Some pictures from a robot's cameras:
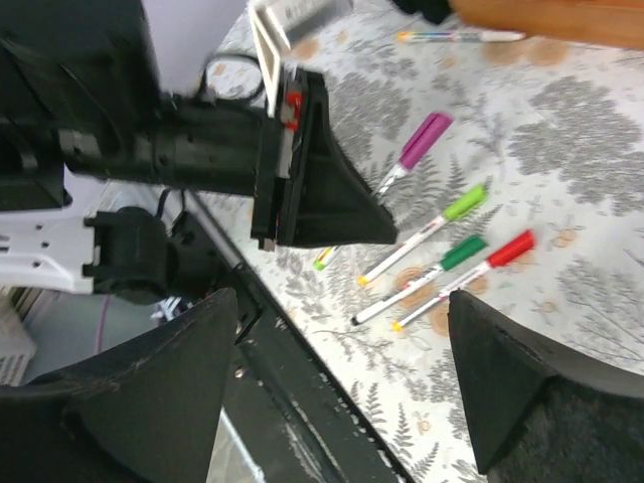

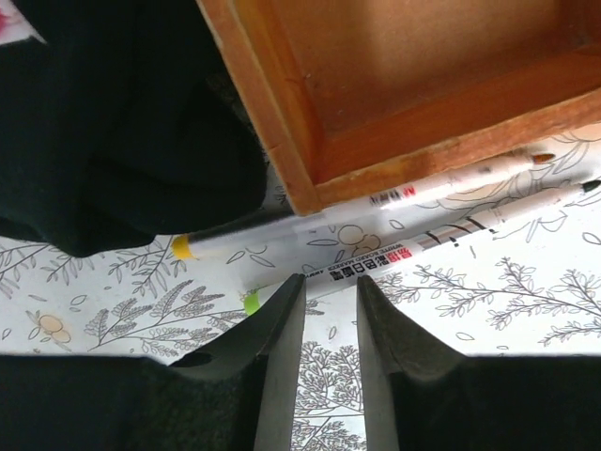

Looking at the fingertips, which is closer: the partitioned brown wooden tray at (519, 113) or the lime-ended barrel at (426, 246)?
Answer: The lime-ended barrel
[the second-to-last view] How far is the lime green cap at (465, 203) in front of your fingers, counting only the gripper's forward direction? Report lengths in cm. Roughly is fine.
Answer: Approximately 19 centimeters
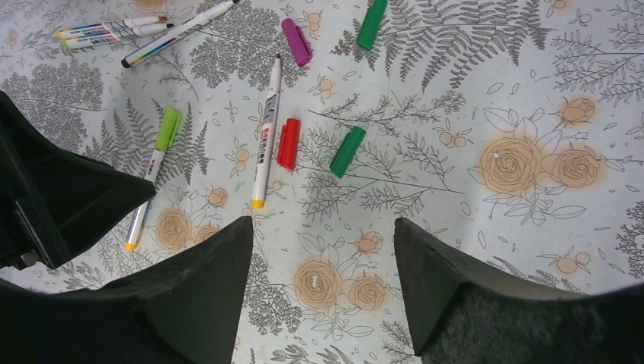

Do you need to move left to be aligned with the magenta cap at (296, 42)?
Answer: Yes
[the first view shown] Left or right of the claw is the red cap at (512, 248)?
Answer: Right
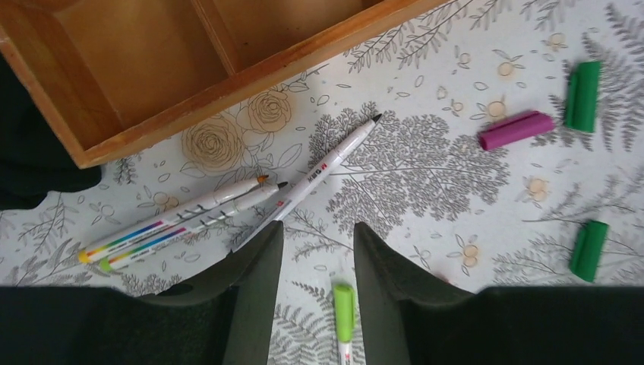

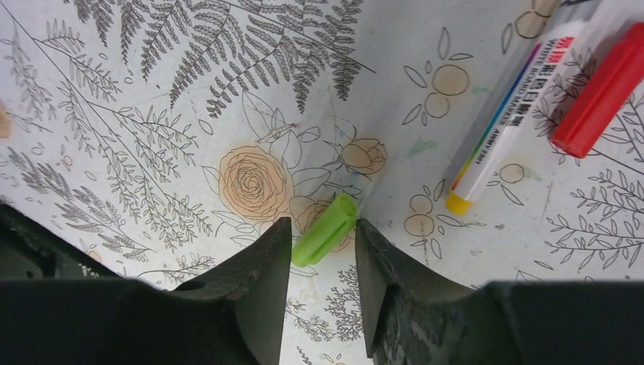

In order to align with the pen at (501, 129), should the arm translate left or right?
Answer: Right
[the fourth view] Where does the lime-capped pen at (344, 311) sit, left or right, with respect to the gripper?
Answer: Right
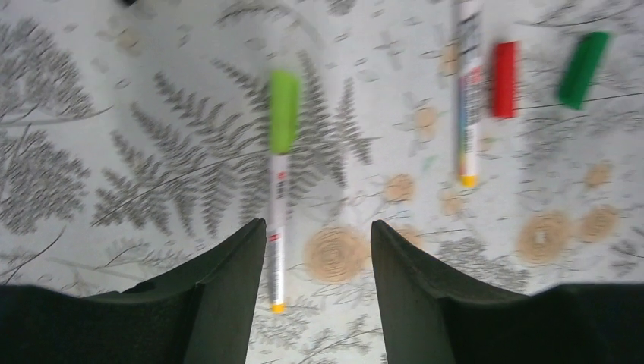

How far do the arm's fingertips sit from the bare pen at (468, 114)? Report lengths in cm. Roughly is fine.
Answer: Approximately 11 centimeters
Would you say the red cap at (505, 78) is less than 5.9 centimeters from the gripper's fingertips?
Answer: No
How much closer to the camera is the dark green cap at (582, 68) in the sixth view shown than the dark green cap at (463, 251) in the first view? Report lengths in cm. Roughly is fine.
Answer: 19 centimeters
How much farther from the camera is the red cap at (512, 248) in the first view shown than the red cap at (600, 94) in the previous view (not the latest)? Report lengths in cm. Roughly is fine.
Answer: 25 centimeters
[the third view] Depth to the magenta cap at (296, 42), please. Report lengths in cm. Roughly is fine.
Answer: Approximately 27 centimeters
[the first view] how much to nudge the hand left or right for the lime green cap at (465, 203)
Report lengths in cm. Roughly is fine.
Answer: 10 centimeters right
